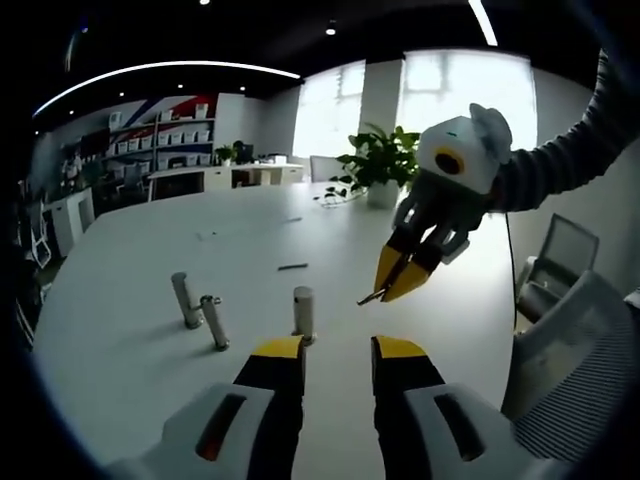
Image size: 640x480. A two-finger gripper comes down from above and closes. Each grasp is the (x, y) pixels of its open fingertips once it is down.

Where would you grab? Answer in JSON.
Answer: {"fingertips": [[204, 334], [227, 311]]}

